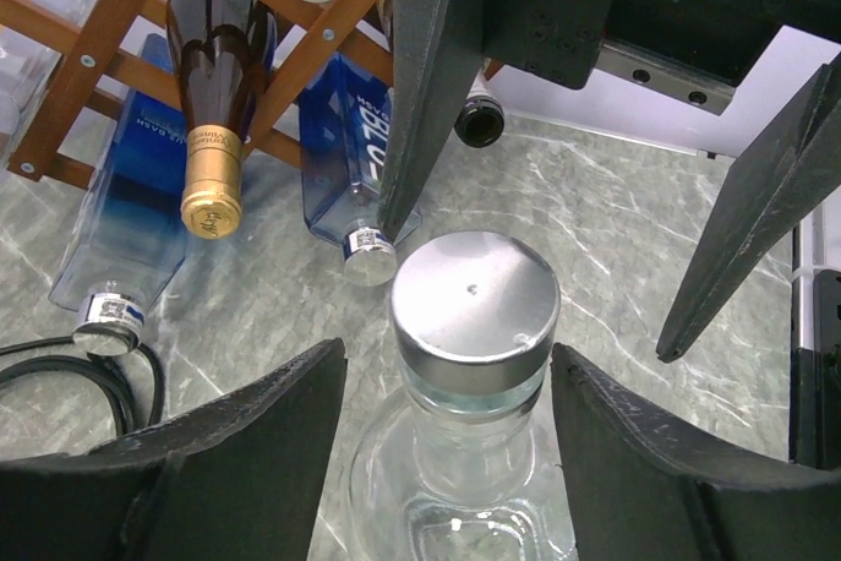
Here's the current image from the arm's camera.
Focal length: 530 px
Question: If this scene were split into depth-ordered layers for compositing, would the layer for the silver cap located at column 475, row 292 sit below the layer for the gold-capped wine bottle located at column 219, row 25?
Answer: No.

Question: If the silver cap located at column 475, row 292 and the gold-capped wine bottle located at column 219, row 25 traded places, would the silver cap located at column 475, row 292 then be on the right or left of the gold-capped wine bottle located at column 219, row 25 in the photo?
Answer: Left.

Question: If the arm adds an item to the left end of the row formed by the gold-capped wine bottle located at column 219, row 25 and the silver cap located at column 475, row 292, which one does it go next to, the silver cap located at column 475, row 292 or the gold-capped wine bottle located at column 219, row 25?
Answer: The gold-capped wine bottle.

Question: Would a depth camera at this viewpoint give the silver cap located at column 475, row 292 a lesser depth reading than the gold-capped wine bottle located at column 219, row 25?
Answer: Yes.

